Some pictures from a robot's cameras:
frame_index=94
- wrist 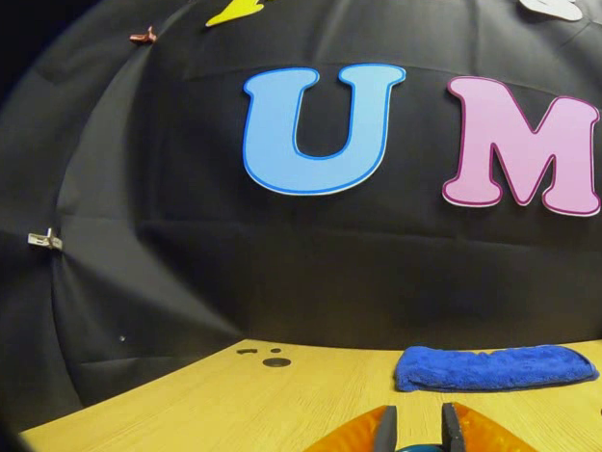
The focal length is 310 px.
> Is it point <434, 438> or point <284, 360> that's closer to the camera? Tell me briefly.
Point <434, 438>.
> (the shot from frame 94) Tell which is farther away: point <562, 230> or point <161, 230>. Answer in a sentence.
Point <161, 230> is more distant.
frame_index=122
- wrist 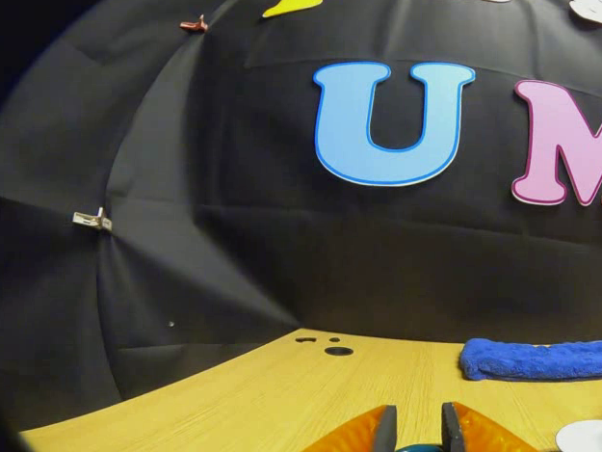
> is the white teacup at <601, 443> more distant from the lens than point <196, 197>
No.
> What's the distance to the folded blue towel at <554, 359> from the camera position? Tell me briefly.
About 0.301 metres from the camera.
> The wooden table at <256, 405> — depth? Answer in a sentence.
The depth is 0.289 metres.
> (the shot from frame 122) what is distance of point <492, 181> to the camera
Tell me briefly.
Depth: 0.481 metres.
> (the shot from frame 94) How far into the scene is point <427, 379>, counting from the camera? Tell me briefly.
About 0.353 metres.
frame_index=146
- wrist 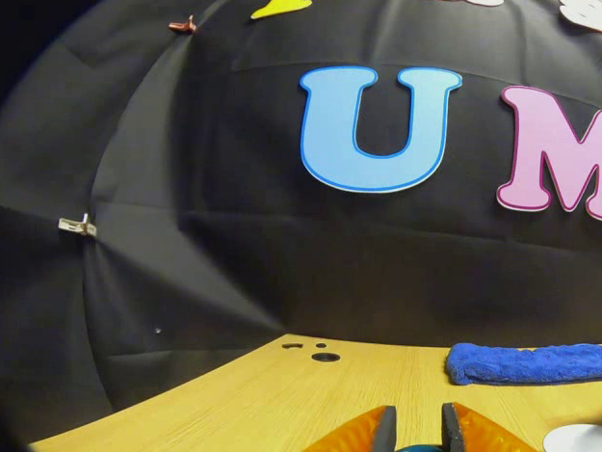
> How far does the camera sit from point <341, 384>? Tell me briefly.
About 0.382 metres from the camera.
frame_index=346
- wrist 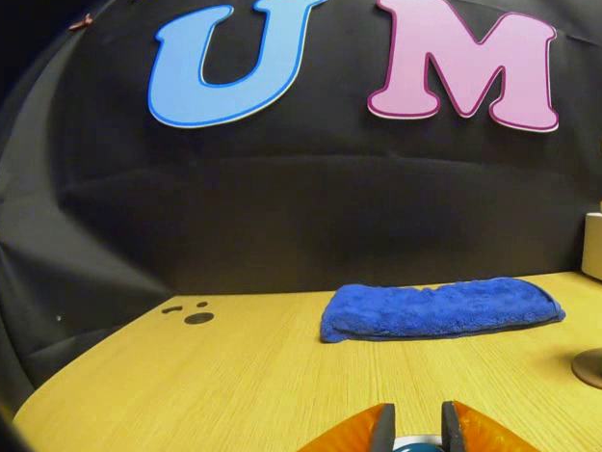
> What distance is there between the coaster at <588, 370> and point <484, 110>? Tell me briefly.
roughly 0.470 metres
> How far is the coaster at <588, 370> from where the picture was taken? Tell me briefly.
Roughly 0.153 metres from the viewpoint.
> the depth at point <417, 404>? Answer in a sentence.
It's 0.196 metres away.
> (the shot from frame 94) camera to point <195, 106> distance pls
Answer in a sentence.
The camera is 0.643 metres from point <195, 106>.
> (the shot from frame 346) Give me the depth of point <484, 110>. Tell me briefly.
About 0.416 metres from the camera.
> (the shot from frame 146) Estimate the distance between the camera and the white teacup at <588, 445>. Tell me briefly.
Estimated at 0.093 metres.
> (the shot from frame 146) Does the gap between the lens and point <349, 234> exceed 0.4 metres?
Yes.
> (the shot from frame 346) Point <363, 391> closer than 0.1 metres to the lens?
No.
